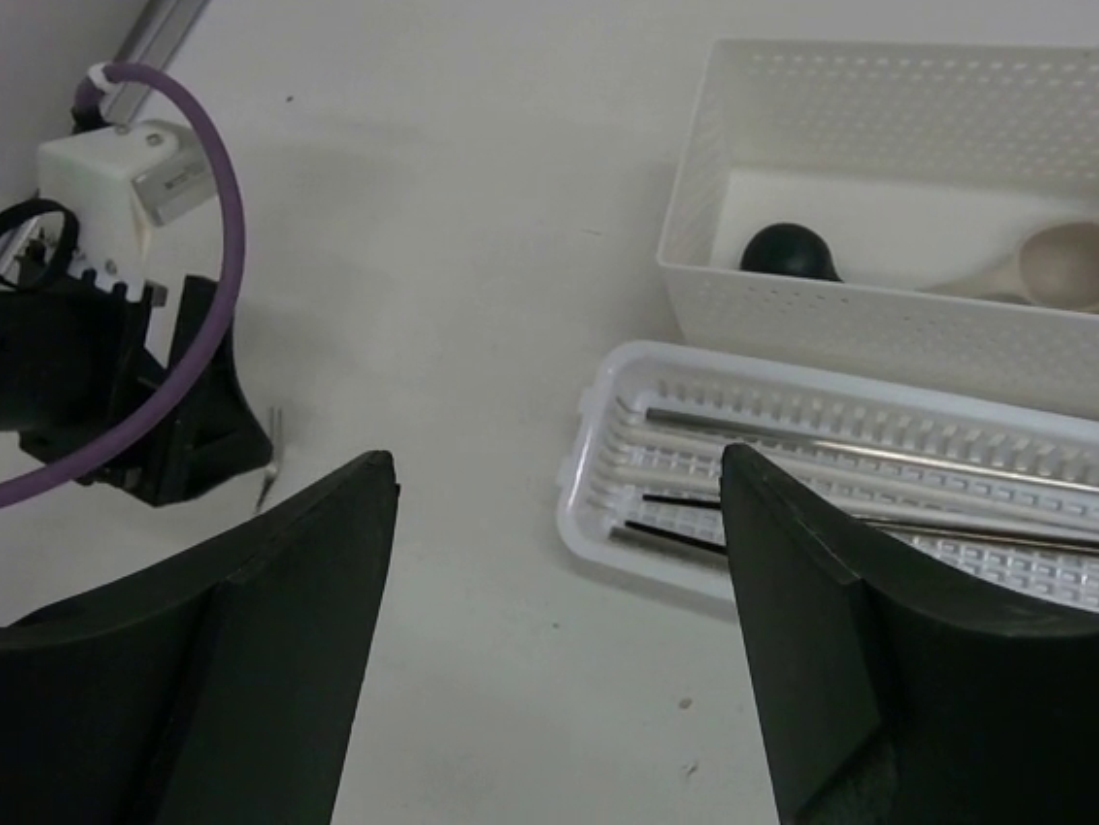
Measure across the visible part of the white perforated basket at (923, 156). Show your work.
Actual size ≈ 14.5 cm
Edges: (928, 384), (936, 47)
Size in the image = sqrt((936 - 928)^2 + (384 - 47)^2) = 337 px
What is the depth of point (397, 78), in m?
0.53
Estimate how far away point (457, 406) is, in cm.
42.7
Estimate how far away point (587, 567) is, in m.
0.38
